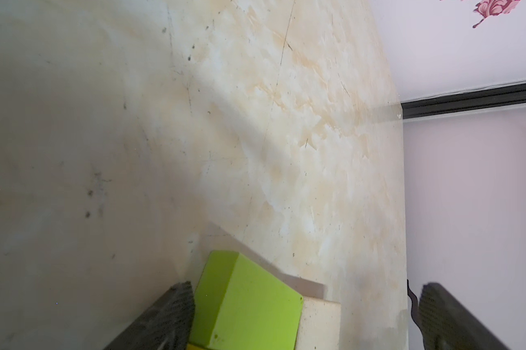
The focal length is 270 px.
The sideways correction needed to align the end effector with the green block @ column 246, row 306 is 0.020 m left.
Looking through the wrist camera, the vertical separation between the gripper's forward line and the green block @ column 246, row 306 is 0.006 m down.
